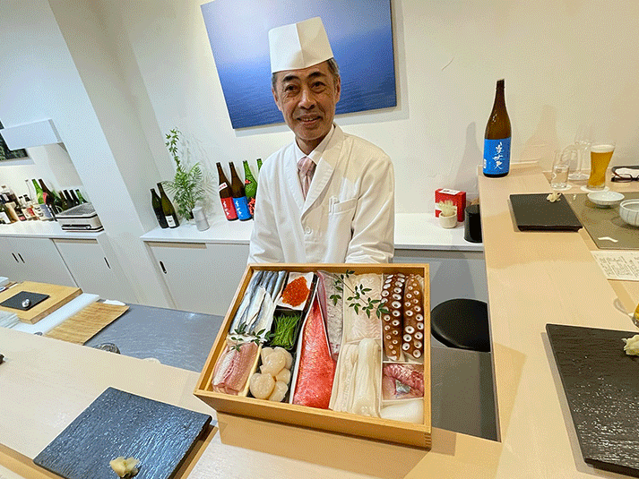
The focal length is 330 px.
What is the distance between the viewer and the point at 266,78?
2.04 meters

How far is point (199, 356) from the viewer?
1263 mm

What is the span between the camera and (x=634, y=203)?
106 cm

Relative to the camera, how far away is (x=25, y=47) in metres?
2.14

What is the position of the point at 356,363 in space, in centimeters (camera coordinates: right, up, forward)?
(7, -23, 62)

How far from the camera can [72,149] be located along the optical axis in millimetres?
2402

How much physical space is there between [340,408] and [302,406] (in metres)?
0.06

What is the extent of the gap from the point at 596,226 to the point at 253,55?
6.36 feet

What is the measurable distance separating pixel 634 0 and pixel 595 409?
1813 millimetres

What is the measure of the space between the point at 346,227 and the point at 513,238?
0.60 meters

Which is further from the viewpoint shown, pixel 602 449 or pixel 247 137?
pixel 247 137

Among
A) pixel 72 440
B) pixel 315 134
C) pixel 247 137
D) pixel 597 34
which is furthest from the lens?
pixel 247 137

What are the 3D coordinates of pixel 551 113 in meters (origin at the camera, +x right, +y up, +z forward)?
(1.18, 0.64, 1.70)

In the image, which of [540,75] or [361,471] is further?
[540,75]

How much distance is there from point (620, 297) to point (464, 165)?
4.33ft

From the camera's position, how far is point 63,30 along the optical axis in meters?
1.99

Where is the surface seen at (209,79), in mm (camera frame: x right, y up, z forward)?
(-753, 1093, 2209)

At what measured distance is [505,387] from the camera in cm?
59

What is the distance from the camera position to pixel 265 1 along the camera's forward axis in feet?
6.11

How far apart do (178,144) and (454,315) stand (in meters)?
2.28

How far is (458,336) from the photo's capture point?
4.21 feet

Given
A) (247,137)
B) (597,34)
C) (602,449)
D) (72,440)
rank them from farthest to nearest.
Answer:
(247,137) → (597,34) → (72,440) → (602,449)
